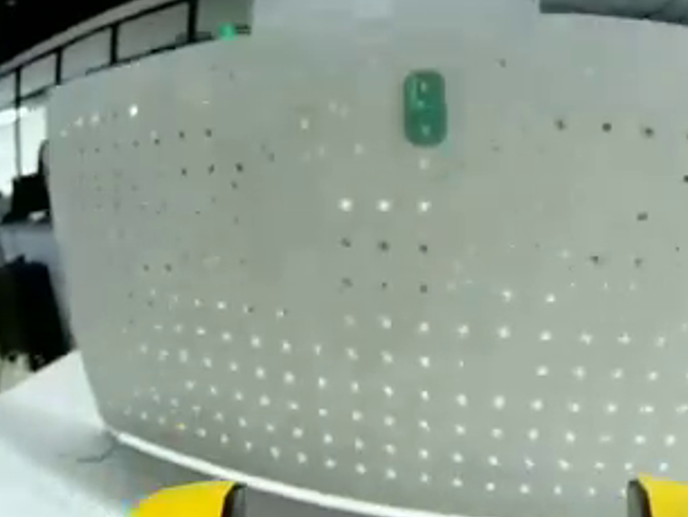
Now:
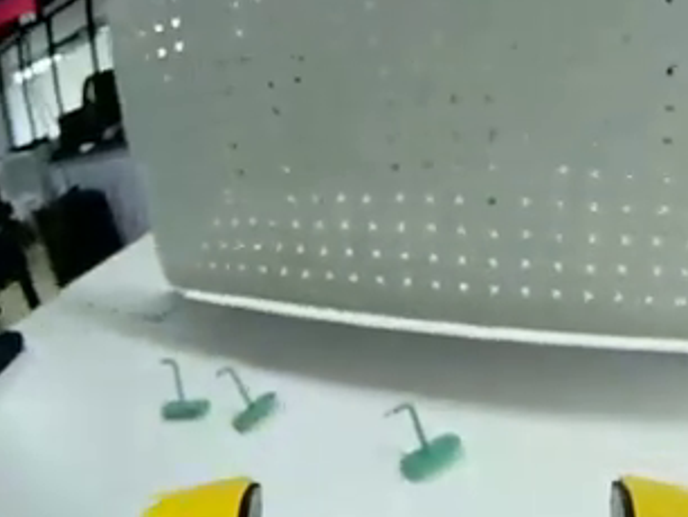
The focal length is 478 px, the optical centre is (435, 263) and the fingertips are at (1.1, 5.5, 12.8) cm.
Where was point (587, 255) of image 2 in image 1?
[566, 424]
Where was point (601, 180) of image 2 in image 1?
[585, 346]
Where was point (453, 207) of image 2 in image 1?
[417, 372]
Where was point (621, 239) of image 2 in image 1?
[603, 407]
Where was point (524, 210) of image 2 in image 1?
[498, 376]
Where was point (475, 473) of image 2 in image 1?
out of view
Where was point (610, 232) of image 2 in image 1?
[592, 403]
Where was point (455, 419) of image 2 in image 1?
out of view
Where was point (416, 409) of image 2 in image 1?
out of view
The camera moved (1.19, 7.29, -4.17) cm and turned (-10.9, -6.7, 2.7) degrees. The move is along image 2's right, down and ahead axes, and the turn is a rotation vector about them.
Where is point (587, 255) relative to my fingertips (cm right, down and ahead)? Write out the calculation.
Match in image 1: (566, 424)
Lens distortion: too large to triangulate
Estimated depth ≈ 35.6 cm
Right of the camera ≈ 11.8 cm
Down from the camera ≈ -0.6 cm
From the fingertips = (right, down, depth) - fingertips = (11.8, -0.6, 35.6) - (1.1, 5.5, 12.8) = (10.7, -6.1, 22.8) cm
Between the fingers? no
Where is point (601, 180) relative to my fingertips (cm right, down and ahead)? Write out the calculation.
Match in image 1: (585, 346)
Lens distortion: too large to triangulate
Estimated depth ≈ 32.8 cm
Right of the camera ≈ 12.0 cm
Down from the camera ≈ -6.0 cm
From the fingertips = (right, down, depth) - fingertips = (12.0, -6.0, 32.8) - (1.1, 5.5, 12.8) = (10.9, -11.5, 20.0) cm
Between the fingers? no
